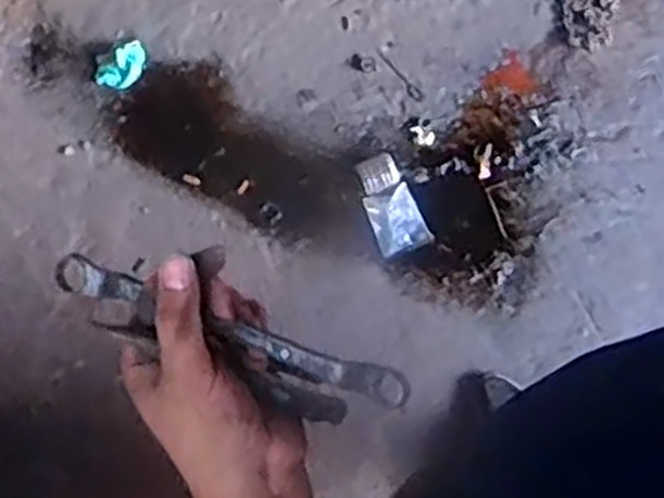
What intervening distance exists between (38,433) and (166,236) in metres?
0.43

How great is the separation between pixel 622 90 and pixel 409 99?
0.42m

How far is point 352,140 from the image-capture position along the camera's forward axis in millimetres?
1730

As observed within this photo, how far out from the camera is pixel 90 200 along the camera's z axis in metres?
1.72

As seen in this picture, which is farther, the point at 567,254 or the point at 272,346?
the point at 567,254

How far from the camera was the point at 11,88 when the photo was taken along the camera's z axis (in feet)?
5.81

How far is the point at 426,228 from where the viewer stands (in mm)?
1701

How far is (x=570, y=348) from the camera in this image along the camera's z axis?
1632 millimetres

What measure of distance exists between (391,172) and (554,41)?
42.9 centimetres

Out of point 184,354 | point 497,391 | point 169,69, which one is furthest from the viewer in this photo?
point 169,69

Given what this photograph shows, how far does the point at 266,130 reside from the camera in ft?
5.69

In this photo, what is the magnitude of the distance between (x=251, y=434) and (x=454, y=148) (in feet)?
4.34

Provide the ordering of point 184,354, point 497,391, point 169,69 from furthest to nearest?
point 169,69
point 497,391
point 184,354

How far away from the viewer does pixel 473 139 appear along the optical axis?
173.6cm

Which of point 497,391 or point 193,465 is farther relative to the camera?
point 497,391

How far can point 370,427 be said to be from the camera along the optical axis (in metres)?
1.58

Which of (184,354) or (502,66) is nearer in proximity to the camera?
(184,354)

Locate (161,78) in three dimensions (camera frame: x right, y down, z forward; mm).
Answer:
(-335, -336, 1763)

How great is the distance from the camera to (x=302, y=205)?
171.8 centimetres

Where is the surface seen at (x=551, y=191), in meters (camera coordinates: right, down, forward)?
(0.416, -0.109, 1.702)

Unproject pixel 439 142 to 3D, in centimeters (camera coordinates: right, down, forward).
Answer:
(20.8, -20.6, 173.2)

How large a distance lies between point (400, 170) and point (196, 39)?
1.606 feet

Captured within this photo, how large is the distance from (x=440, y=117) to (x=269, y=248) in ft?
1.38
